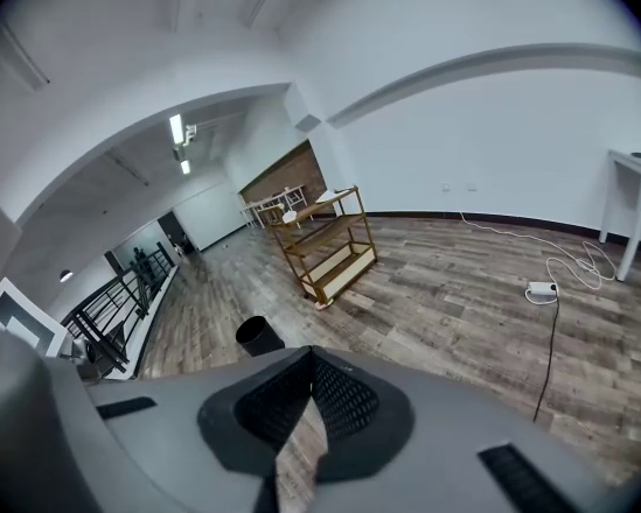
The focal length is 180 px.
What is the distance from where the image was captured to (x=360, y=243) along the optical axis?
1.61 metres

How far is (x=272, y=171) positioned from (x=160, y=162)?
12.344ft

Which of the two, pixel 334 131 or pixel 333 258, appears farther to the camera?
pixel 334 131

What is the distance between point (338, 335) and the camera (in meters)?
1.04

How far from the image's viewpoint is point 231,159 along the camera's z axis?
198.25 inches

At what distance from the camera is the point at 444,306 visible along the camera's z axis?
0.92 metres

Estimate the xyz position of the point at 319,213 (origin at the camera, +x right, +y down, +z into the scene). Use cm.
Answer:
(-2.1, -86.0, 352.8)

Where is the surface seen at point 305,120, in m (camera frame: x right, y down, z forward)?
(-0.183, -1.811, 2.036)

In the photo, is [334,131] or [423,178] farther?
[334,131]

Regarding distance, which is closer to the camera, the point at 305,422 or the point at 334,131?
the point at 305,422

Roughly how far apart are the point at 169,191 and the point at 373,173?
21.463 ft

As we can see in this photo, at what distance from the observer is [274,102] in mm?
2455

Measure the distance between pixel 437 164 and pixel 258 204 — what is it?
383.8 centimetres

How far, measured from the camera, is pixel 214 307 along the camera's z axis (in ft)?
6.29

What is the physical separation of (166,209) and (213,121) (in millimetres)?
3800

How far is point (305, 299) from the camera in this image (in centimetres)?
147.7

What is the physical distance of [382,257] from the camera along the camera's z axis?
1598 mm

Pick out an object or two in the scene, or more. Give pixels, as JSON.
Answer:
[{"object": "cart", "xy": [326, 246]}]
